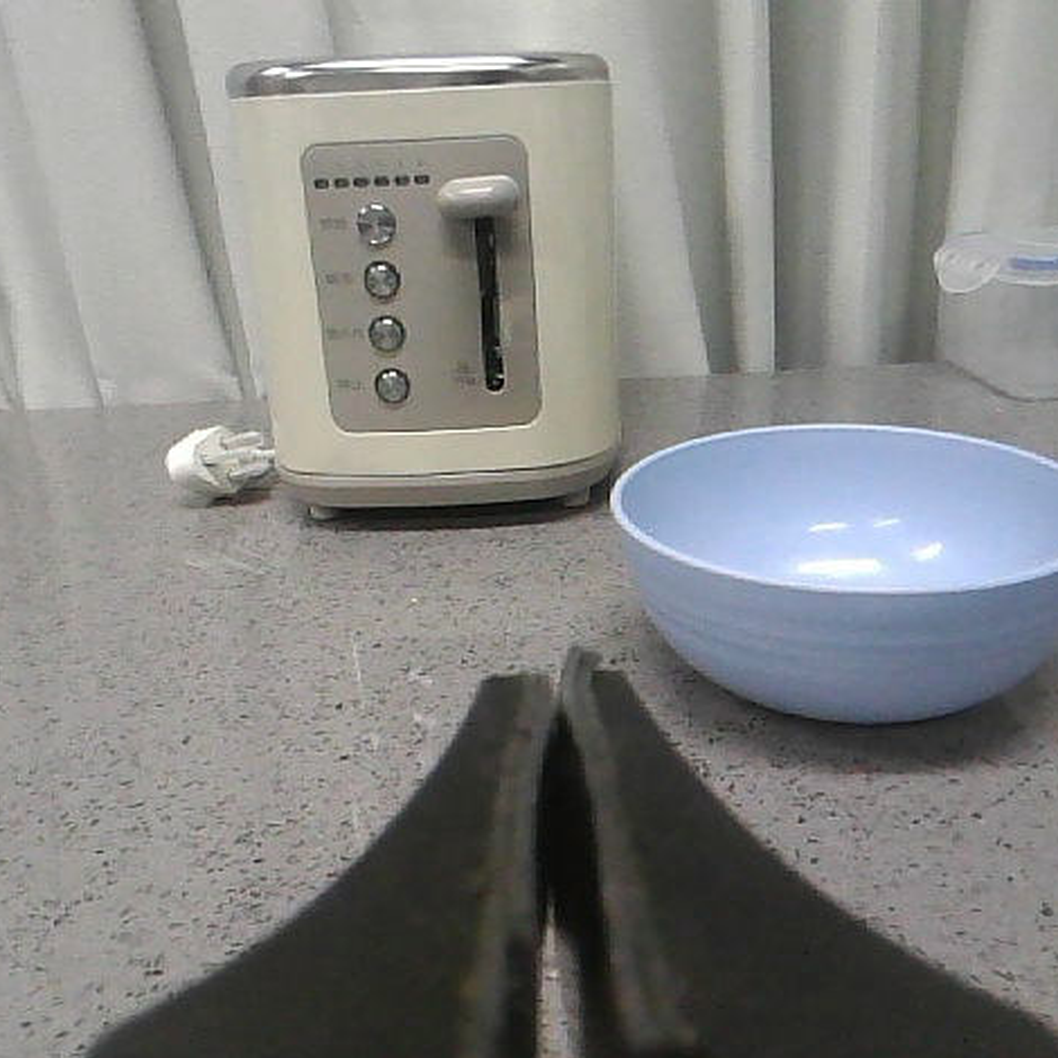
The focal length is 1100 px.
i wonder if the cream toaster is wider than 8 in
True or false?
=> false
